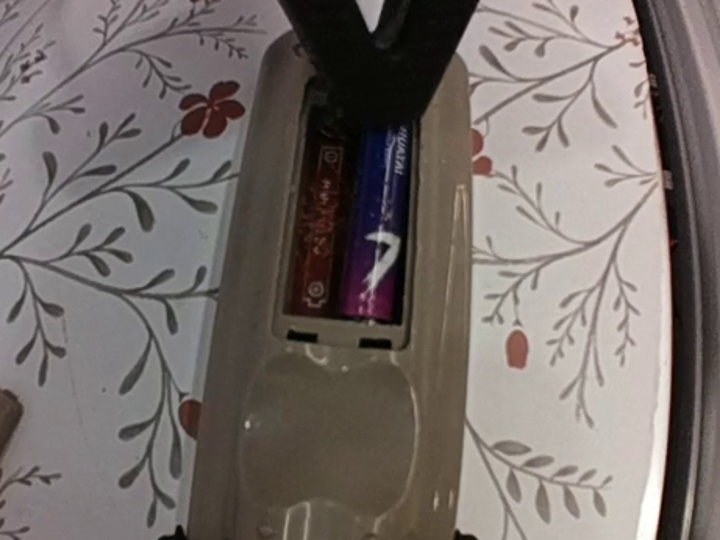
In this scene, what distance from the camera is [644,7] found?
15.9cm

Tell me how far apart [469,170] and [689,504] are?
0.327ft

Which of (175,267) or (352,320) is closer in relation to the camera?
(352,320)

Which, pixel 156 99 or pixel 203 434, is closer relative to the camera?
pixel 203 434

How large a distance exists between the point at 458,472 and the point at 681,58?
0.155m

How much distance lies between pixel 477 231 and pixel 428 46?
48mm

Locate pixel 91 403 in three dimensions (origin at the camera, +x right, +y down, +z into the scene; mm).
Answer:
(-59, 29, 104)

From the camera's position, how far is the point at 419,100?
0.316 feet

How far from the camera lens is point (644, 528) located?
101 millimetres

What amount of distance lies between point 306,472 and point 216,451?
17mm

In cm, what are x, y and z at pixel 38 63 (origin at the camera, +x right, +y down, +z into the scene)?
(-9.8, -6.5, 13.5)

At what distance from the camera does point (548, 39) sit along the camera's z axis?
0.144m

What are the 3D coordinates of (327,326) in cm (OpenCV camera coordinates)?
(-0.6, 1.0, 9.1)

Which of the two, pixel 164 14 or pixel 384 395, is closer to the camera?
pixel 384 395

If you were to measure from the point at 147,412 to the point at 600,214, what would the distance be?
0.116 m

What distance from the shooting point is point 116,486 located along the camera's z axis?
0.098 metres

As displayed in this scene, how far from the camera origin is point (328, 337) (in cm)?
9.0

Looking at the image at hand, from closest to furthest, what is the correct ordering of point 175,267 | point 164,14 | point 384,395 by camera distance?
point 384,395, point 175,267, point 164,14

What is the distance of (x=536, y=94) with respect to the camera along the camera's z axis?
5.35 inches

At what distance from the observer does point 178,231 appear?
11.8 centimetres

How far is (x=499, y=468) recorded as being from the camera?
0.104 metres

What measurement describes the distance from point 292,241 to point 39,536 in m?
0.087

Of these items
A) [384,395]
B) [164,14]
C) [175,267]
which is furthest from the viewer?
[164,14]
